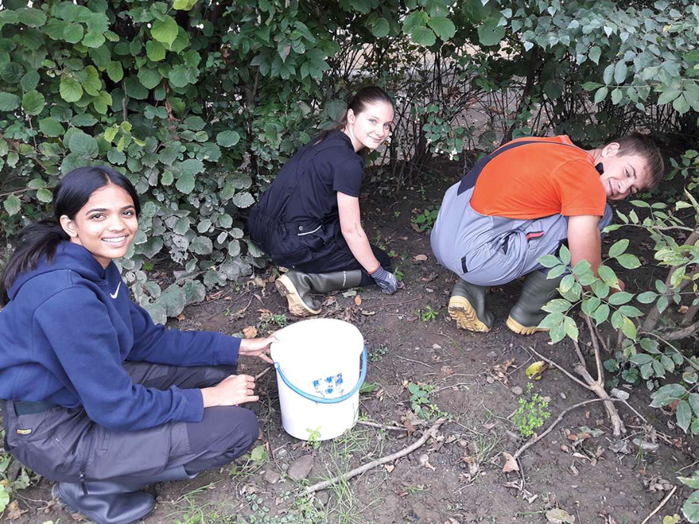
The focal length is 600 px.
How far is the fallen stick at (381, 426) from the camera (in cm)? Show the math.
Endpoints: (357, 421), (407, 430)
Real size ≈ 21.1 cm
Apparent size = √((407 - 357)² + (430 - 421)²) = 51 px
Distance = focal length · real size / apparent size = 600 · 21.1 / 51 = 248.2 cm
